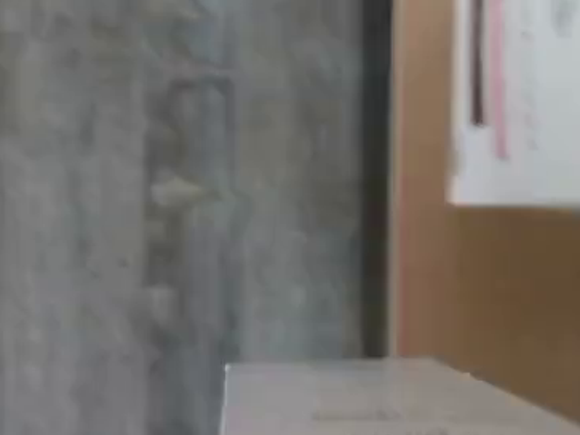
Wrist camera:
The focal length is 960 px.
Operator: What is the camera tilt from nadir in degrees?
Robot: 4
